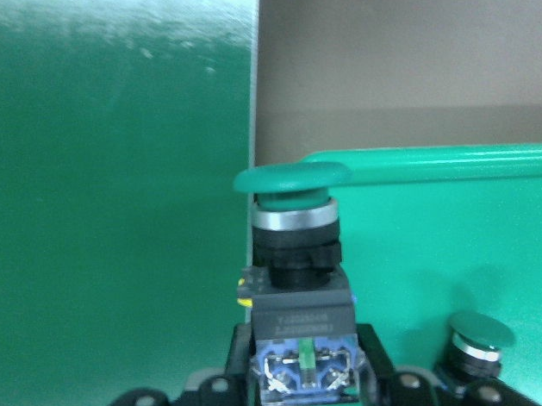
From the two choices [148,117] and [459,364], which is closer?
[148,117]

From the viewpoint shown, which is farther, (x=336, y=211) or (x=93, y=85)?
(x=93, y=85)

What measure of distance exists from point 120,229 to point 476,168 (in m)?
0.21

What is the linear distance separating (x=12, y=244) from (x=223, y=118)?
108mm

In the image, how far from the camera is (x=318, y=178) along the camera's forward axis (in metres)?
0.13

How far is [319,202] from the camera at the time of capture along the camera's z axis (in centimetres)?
13.5

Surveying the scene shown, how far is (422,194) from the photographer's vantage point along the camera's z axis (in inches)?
10.17

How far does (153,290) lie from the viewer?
7.21 inches

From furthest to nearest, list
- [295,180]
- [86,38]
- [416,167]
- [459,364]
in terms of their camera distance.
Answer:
1. [459,364]
2. [416,167]
3. [86,38]
4. [295,180]

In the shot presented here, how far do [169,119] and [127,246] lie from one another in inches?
2.35

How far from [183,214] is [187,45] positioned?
7.2 centimetres

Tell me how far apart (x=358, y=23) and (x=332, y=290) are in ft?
0.58

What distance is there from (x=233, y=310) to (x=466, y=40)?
0.22 meters

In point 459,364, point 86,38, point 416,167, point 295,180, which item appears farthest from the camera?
point 459,364

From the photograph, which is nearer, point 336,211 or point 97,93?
point 336,211

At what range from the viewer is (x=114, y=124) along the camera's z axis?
171 millimetres

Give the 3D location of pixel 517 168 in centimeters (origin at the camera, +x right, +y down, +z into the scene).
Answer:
(15.5, -2.2, 25.1)

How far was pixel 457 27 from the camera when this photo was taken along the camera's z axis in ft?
0.81

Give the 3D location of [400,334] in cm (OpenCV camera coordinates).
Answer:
(8.8, 9.0, 27.3)

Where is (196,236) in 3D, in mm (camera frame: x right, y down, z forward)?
(-34, 15, 181)

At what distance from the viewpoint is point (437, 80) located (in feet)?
0.82

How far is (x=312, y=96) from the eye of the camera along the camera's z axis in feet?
0.81

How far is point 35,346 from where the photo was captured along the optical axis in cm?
18.2
